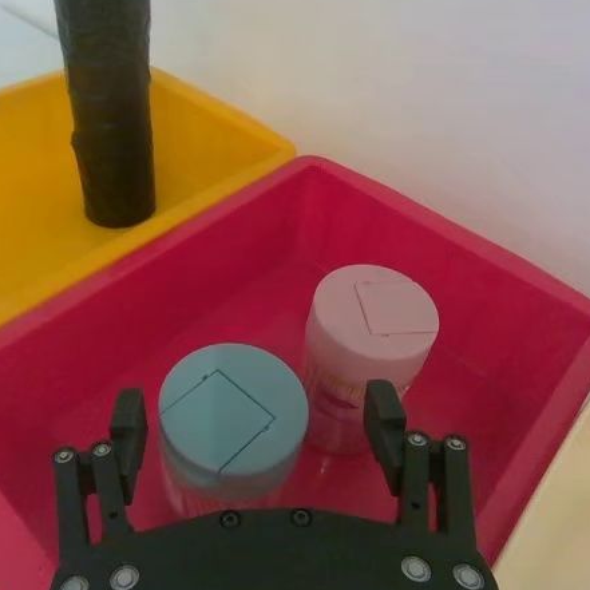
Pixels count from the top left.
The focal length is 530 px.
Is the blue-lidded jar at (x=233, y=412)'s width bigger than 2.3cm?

Yep

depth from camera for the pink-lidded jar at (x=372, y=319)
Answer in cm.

20.4

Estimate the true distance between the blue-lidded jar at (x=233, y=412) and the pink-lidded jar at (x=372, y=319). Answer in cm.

6.9

